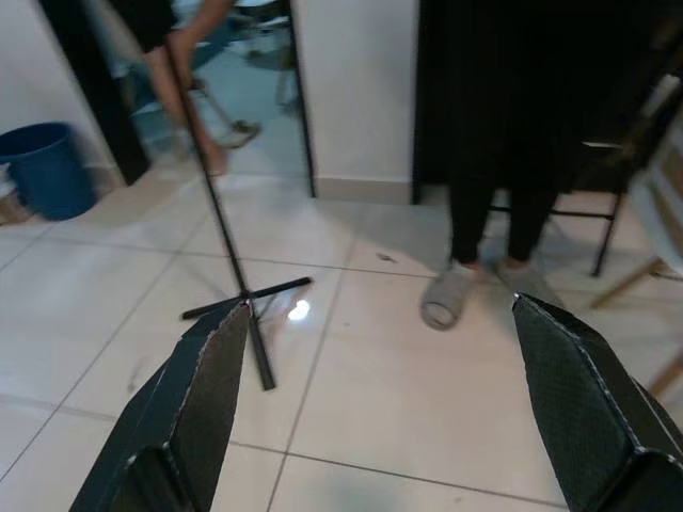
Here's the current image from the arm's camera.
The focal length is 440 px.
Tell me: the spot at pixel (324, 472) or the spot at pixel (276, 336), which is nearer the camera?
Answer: The spot at pixel (324, 472).
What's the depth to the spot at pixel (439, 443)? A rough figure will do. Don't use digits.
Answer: Thirty-five inches.
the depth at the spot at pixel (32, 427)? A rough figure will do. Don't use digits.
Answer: Thirty-nine inches.
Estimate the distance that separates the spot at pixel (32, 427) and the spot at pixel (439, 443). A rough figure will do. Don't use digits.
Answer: Thirty-five inches.
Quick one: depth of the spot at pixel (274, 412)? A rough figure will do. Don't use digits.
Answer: Thirty-eight inches.
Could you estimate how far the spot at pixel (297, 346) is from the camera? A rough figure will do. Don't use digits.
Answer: Forty-three inches.
